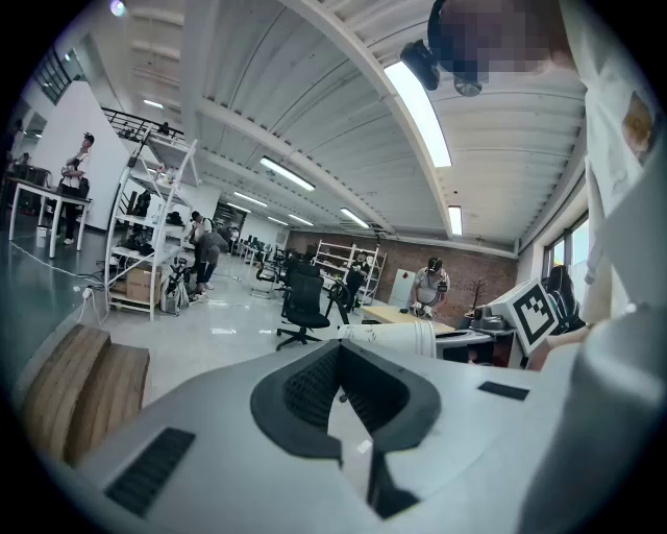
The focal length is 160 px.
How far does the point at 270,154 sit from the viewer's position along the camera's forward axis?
2695 millimetres

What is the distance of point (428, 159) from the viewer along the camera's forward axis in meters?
1.598

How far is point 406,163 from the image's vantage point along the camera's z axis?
2.017m

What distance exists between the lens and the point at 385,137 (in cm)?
167.9

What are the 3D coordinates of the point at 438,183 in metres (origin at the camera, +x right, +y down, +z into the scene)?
(1.557, -1.244, 1.996)

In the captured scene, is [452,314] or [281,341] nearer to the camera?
[281,341]

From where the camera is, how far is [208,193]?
4.433 m

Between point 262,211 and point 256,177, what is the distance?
1.826m

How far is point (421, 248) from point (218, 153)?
610.1 centimetres

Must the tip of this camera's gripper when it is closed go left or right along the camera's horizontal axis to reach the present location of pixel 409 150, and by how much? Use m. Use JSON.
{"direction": "right", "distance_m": 0.992}

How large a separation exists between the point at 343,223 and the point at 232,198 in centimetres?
410.9

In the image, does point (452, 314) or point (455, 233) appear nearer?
point (455, 233)

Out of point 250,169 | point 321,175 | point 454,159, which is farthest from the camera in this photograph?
point 250,169

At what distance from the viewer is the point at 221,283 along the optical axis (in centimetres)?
308.9

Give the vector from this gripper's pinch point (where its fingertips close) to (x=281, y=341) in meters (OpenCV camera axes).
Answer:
(-0.703, 0.938, 1.733)

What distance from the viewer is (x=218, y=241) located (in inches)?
91.36

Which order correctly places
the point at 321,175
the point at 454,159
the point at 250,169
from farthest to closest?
the point at 250,169 → the point at 321,175 → the point at 454,159

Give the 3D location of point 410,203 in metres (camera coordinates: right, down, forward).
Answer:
(1.627, -1.335, 3.151)

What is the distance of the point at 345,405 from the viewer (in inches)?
43.19

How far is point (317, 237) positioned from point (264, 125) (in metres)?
4.308

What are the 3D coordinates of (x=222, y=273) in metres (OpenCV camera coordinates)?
(-3.159, 0.259, 3.822)

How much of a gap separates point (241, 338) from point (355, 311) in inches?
129.78

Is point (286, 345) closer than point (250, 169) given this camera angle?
Yes

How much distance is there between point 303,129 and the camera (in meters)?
1.885

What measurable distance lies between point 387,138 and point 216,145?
354.3 centimetres

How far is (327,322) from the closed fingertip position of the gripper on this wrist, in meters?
1.789

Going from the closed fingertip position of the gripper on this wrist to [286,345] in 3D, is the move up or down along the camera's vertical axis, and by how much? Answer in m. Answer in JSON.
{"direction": "down", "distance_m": 0.957}
